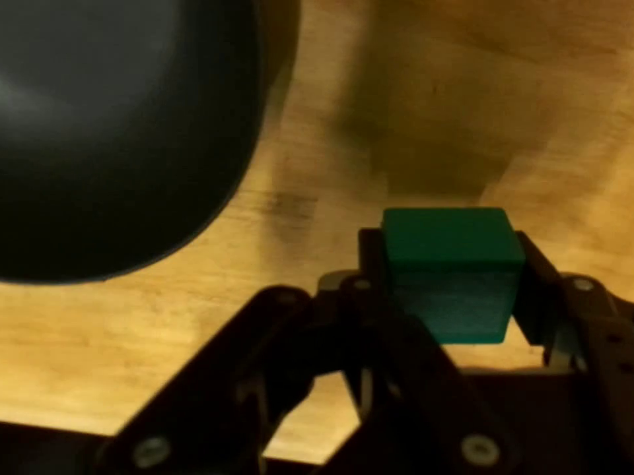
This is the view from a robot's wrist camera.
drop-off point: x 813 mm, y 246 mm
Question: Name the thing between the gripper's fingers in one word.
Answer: Block

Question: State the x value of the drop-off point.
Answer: The x value of the drop-off point is 813 mm.

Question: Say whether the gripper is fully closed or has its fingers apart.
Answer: The gripper's fingers are apart, with an object between them.

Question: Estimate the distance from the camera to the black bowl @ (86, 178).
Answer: 7.9 inches

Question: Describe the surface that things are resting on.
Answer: It is a light brown wooden surface with visible grain.

